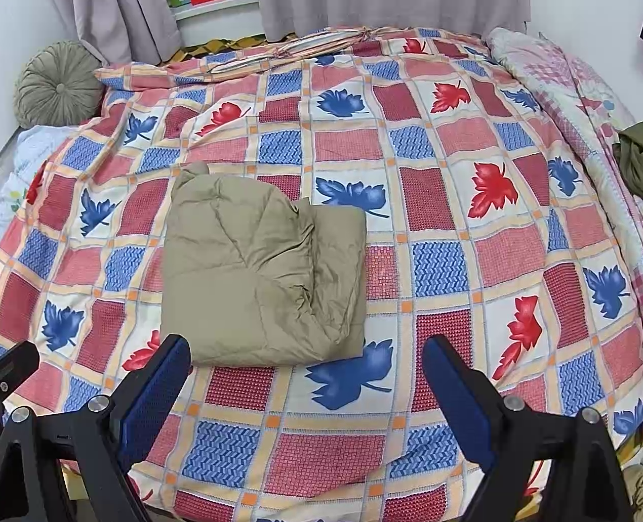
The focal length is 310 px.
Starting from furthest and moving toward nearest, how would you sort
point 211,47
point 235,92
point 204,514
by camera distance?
point 211,47, point 235,92, point 204,514

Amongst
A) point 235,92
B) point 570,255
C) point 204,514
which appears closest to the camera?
point 204,514

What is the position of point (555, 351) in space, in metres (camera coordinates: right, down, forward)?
(0.385, 0.149, 0.390)

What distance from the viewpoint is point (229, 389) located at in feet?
1.373

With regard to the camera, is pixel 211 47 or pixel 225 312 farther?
pixel 211 47

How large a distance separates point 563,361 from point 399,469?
1.039ft

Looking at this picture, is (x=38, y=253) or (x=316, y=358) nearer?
(x=316, y=358)

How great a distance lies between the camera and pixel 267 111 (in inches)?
25.82

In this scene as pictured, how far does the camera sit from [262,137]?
2.167 ft

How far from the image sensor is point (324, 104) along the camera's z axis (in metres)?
0.679

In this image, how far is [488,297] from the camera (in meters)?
0.463

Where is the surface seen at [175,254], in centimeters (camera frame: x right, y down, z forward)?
(-21.4, -0.9, 42.5)

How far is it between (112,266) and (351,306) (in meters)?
0.482

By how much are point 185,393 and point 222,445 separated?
102mm

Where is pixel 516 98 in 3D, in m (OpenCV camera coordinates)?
(0.574, -0.464, 0.688)

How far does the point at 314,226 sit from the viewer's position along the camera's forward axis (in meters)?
0.462

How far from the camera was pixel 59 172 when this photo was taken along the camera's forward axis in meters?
0.559

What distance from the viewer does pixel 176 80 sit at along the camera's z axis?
29.67 inches

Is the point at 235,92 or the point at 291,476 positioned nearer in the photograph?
the point at 291,476

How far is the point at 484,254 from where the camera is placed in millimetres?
502

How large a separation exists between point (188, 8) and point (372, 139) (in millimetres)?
1006

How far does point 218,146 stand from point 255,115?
0.114 metres

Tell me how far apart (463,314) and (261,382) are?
32.7 centimetres
